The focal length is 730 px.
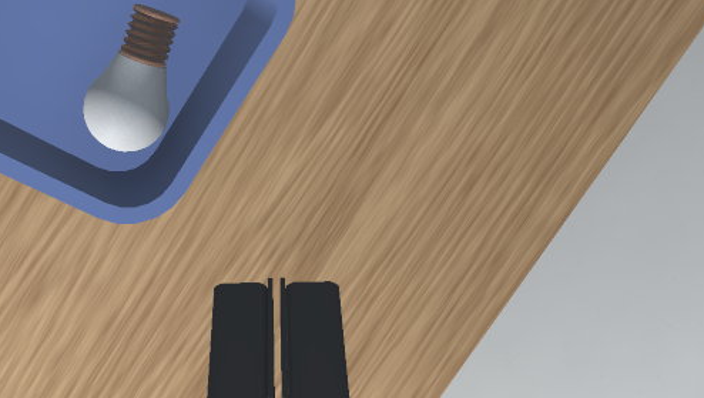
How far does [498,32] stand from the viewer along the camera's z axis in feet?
1.034

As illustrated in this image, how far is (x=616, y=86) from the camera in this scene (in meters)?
0.352

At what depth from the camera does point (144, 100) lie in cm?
23.5

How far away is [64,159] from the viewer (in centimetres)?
24.9

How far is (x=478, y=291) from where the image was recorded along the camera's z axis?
0.367 m

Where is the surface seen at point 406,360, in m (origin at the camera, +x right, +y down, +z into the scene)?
(0.026, 0.079, 0.366)

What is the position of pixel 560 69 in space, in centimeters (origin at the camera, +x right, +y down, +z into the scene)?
(9.3, -5.9, 33.5)

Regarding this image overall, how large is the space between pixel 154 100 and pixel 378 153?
10.9 cm

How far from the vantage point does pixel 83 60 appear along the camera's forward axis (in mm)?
248

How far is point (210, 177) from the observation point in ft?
0.944

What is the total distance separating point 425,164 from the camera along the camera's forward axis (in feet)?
1.071
